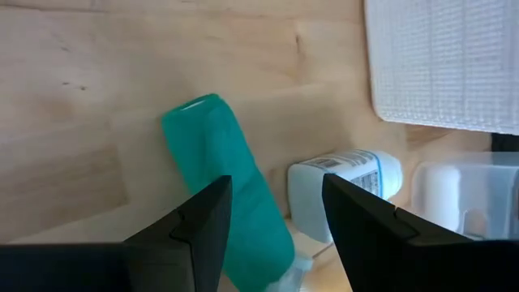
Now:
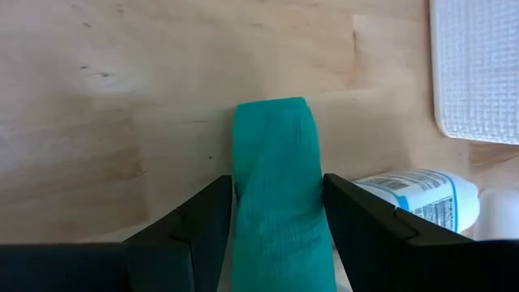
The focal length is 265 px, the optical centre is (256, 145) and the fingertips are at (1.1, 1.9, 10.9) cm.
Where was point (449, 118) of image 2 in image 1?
[382, 105]
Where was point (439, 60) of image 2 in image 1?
[373, 56]
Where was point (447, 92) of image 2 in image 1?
[379, 83]
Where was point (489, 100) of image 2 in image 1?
[409, 90]
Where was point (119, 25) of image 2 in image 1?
[92, 48]
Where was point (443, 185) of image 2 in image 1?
[369, 161]
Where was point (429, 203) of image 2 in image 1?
[357, 176]
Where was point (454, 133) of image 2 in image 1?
[387, 117]
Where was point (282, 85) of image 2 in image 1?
[237, 87]
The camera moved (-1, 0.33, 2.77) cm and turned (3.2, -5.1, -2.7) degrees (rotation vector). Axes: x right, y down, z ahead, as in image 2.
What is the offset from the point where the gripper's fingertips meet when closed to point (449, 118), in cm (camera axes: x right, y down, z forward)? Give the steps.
In image 1: (382, 105)
Lens distortion: small
Corrected for the turn = (382, 105) rotated by (-3.2, 5.1, 2.7) degrees = (413, 125)
Shift in x = 413 - 449 = -36 px
Pixels from centre = 413 - 256 = 157 px
Depth = (focal length * move right - pixels from centre * move ahead) / shift = (265 * (-1) - 157 * 2.77) / (-36) = (-265 - 434.89) / (-36) = -699.89 / (-36) = 19.4 cm
Right of the camera ~ 14.3 cm
Down from the camera ~ -2.1 cm
From the fingertips = (right, down, depth) - fingertips = (14.3, -2.1, 19.4) - (1.1, 1.9, 10.9) = (13.2, -4.0, 8.5) cm
Is that point where the fingertips would close? no
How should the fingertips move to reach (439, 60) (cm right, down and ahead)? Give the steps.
In image 1: (373, 56)
Lens distortion: small
Corrected for the turn = (373, 56) rotated by (-3.2, 5.1, 2.7) degrees = (404, 75)
Shift in x = 404 - 439 = -35 px
Pixels from centre = 404 - 256 = 148 px
Depth = (focal length * move right - pixels from centre * move ahead) / shift = (265 * (-1) - 148 * 2.77) / (-35) = (-265 - 409.96) / (-35) = -674.96 / (-35) = 19.3 cm
Right of the camera ~ 13.5 cm
Down from the camera ~ -6.3 cm
From the fingertips = (right, down, depth) - fingertips = (13.5, -6.3, 19.3) - (1.1, 1.9, 10.9) = (12.4, -8.2, 8.4) cm
Is that point where the fingertips would close? no
